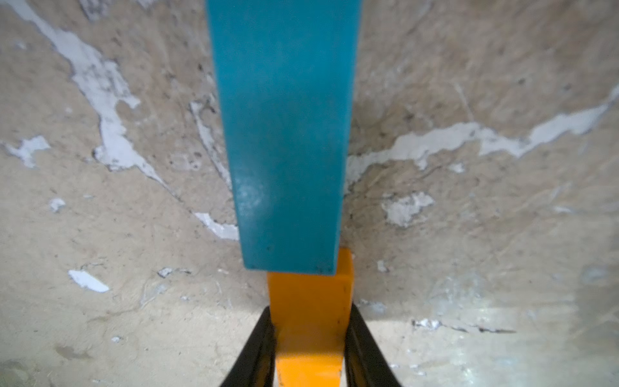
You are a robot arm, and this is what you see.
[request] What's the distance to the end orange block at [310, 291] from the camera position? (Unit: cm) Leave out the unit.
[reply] 7.2
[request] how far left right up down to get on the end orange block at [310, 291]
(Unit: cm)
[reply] right 0.0 and up 2.8
